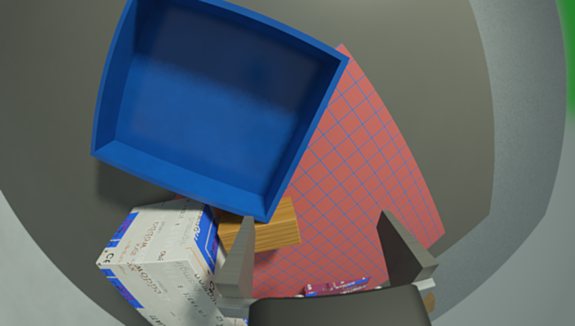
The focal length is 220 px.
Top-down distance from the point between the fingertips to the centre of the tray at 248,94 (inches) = 4.3 in
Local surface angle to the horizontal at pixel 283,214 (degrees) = 90°
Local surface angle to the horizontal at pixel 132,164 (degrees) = 89°
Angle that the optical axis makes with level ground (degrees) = 67°
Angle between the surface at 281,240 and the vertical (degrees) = 90°
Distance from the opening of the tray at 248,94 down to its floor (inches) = 1.4 in
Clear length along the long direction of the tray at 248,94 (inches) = 6.7 in
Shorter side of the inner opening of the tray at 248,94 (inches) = 5.6 in
